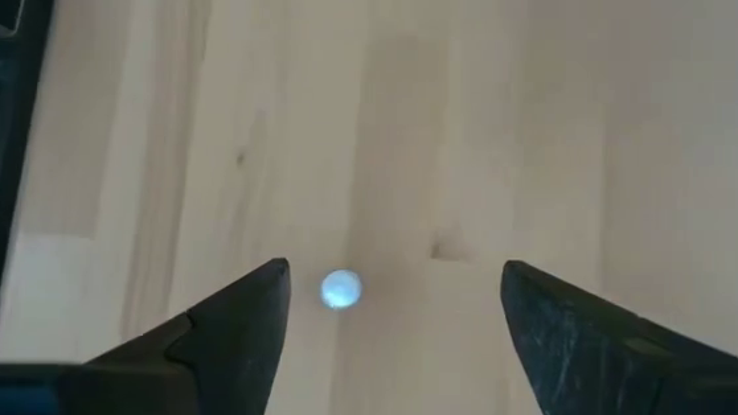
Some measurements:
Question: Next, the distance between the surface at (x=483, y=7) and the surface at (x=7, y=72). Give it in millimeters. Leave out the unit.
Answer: 272

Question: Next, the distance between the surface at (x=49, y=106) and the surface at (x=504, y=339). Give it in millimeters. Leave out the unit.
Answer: 288

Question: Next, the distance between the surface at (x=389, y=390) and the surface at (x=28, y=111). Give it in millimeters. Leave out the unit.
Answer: 256

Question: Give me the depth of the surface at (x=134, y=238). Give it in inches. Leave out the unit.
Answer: 9

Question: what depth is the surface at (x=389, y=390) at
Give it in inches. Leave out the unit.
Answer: 9

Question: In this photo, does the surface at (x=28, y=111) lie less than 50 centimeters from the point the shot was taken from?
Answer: yes

